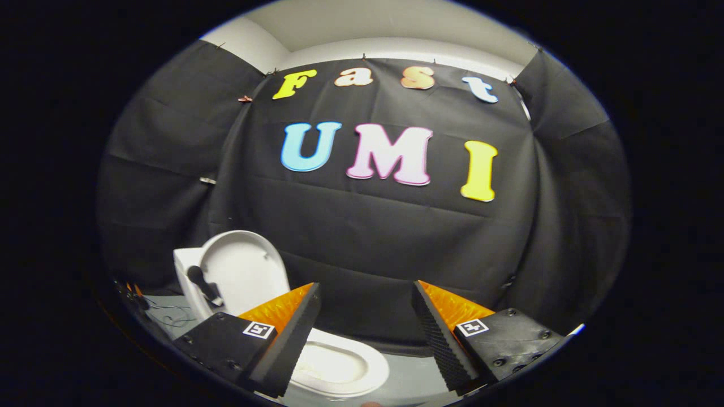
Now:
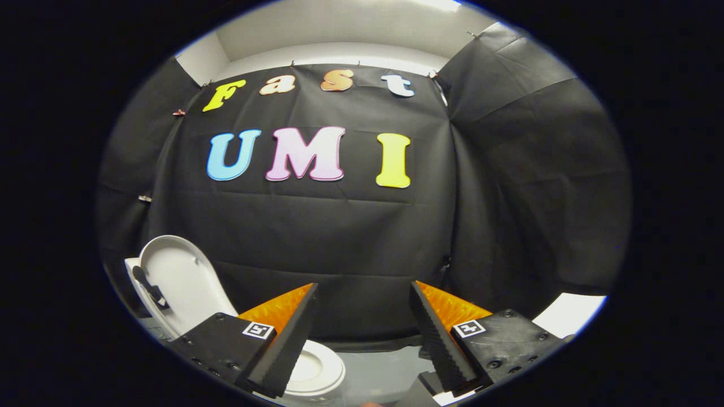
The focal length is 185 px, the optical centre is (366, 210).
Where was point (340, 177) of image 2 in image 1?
[426, 183]
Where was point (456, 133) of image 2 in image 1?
[539, 148]
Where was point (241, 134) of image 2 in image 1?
[319, 126]
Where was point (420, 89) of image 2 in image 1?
[501, 95]
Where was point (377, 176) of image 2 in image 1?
[463, 186]
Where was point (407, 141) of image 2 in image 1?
[494, 152]
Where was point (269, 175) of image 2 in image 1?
[350, 172]
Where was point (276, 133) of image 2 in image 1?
[358, 128]
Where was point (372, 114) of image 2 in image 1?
[458, 118]
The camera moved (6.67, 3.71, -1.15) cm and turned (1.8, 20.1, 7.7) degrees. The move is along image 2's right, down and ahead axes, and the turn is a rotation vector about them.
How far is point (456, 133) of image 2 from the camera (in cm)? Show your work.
Same point in image 1: (539, 148)
Lens distortion: too large to triangulate
Estimated depth ≈ 74.2 cm
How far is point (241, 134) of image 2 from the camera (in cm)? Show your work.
Same point in image 1: (319, 126)
Lens distortion: too large to triangulate
Estimated depth ≈ 67.0 cm
